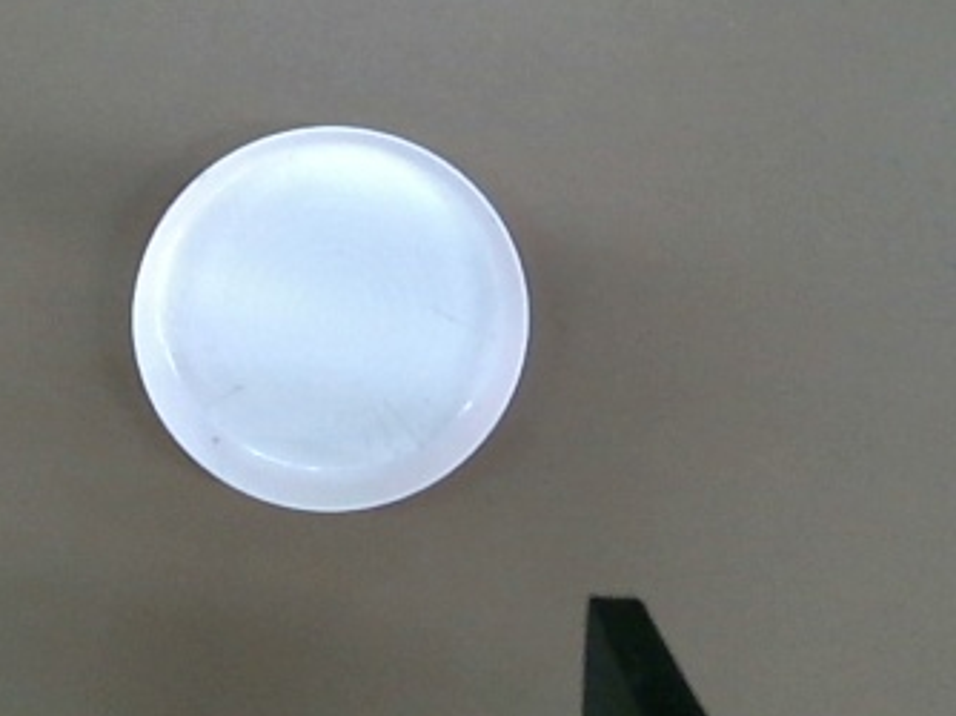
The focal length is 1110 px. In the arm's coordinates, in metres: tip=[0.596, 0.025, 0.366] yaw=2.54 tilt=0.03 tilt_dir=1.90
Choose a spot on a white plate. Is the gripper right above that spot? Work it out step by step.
White plate: at (327, 287)
Where the gripper would land: (298, 244)
Gap right in the picture ~ 0.013 m
Gap up in the picture ~ -0.021 m
Picture right, in the arm's axes = (cos(yaw), sin(yaw)) = (cos(2.54), sin(2.54)) = (-0.824, 0.566)
Picture up, in the arm's axes = (-sin(yaw), cos(yaw)) = (-0.566, -0.824)
Move = gap right * picture right + gap up * picture up = 0.013 * (-0.824, 0.566) + (-0.021) * (-0.566, -0.824) = (0.001, 0.025) m
Goal = tip + move = (0.596, 0.025) + (0.001, 0.025) = (0.597, 0.050) m
Distance to move = sqrt(0.001**2 + 0.025**2) = 0.025 m
Lined up (within 0.02 m)? 0.025 >= 0.02, so no
